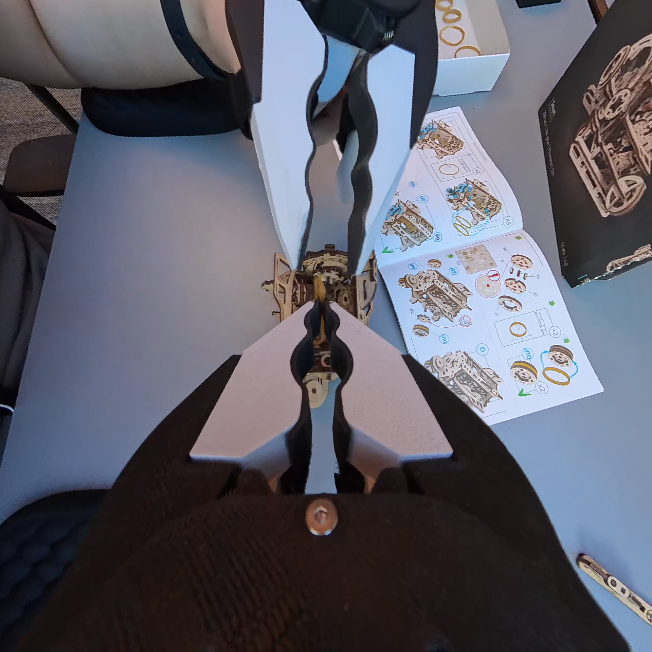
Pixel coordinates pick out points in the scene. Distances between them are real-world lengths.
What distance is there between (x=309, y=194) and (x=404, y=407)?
9.4 centimetres

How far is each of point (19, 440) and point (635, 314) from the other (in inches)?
20.43

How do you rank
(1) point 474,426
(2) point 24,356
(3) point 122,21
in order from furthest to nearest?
(2) point 24,356 → (3) point 122,21 → (1) point 474,426

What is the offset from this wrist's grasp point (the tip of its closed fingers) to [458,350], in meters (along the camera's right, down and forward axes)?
(0.112, 0.034, 0.075)

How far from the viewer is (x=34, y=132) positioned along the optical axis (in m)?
1.215

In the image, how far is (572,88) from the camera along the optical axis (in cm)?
24.3

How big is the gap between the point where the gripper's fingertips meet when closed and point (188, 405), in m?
0.092

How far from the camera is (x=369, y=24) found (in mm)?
121

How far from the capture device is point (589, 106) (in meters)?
0.223

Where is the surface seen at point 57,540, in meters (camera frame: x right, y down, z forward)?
(-0.180, 0.144, 0.183)

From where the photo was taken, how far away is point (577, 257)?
22.9 centimetres

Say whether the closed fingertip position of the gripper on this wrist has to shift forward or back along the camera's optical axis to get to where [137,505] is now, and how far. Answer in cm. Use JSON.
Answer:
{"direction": "back", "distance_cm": 9.8}

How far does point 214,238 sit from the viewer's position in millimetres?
259

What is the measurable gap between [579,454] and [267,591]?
0.884ft

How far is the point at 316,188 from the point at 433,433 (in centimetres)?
26.0

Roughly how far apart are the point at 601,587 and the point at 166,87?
547 mm

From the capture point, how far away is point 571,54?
0.306 m

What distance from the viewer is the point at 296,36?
0.108 metres

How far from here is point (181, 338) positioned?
0.236 m

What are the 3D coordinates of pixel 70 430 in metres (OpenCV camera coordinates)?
(-0.204, 0.084, 0.219)

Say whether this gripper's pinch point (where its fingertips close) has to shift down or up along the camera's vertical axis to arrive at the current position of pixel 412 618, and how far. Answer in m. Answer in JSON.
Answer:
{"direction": "down", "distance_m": 0.055}

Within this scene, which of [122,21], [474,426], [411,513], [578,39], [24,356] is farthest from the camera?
[578,39]

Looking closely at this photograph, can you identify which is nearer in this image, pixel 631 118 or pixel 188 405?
pixel 188 405

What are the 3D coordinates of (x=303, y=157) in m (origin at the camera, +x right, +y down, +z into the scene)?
(-0.010, -0.070, 0.114)

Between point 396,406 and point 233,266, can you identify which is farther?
point 233,266

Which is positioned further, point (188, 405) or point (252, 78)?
point (252, 78)

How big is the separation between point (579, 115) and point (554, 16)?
21.1 cm
